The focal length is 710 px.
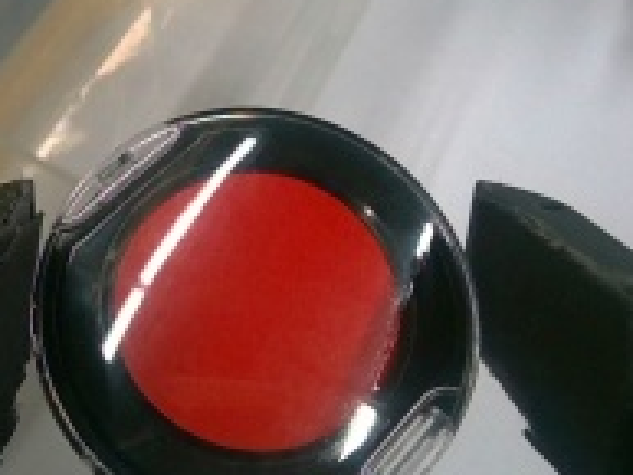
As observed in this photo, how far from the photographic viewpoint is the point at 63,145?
0.828 ft

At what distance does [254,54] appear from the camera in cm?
28.8

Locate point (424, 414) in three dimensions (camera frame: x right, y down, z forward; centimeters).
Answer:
(1.2, 2.1, 8.9)

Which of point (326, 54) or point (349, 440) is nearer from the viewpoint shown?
point (349, 440)

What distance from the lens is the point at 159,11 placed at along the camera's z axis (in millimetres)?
289

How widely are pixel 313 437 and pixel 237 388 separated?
0.010 m

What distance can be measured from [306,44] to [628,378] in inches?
4.23

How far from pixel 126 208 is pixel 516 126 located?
23.1cm

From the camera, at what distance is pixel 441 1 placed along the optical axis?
31.6 cm

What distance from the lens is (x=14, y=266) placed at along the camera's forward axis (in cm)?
8.0

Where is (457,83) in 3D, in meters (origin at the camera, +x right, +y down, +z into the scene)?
(0.055, -0.063, 0.298)

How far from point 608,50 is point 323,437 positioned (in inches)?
11.05

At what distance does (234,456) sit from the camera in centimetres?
8.3

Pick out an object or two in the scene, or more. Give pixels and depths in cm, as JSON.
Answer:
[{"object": "glossy round red-centred disc", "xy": [254, 322], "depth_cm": 8.7}]

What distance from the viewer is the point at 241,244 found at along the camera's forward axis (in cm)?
8.9

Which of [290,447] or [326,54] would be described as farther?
[326,54]

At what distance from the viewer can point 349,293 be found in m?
0.090
